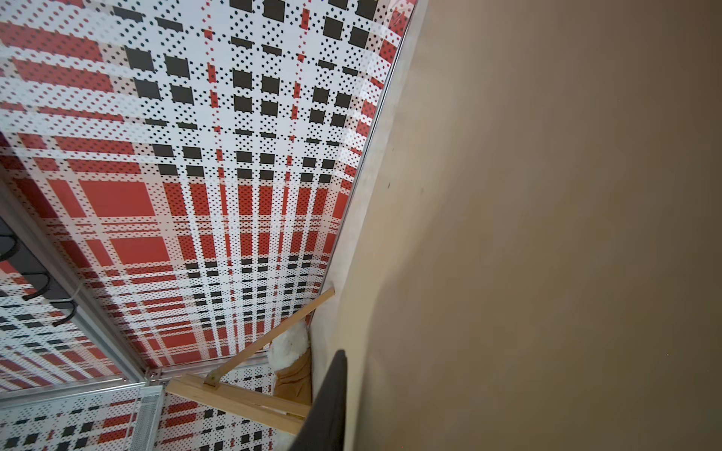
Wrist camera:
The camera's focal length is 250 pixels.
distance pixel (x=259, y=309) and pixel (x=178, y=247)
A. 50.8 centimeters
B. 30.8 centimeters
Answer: B
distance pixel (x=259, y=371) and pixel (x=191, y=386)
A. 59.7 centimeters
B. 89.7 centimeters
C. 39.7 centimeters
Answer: A
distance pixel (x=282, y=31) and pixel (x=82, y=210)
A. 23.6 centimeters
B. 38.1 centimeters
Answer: B
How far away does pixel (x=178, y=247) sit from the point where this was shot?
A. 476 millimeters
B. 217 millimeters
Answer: A
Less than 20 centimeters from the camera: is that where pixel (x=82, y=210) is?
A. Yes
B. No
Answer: B
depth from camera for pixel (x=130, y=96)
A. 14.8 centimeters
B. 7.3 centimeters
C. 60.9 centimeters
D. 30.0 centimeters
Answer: D
